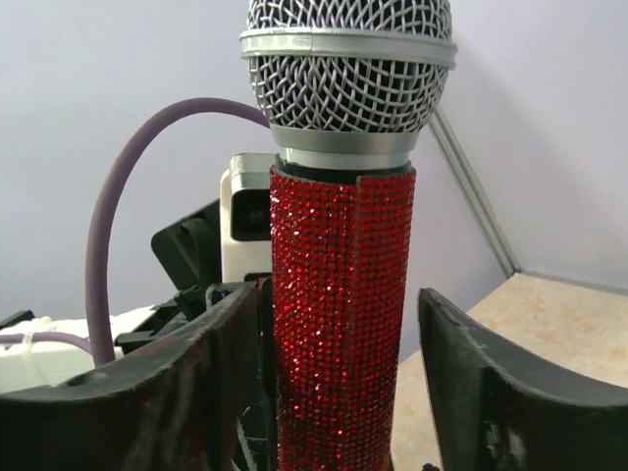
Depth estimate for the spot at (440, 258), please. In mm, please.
901
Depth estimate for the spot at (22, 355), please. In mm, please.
370
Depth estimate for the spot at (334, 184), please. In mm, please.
99
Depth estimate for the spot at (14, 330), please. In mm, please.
409
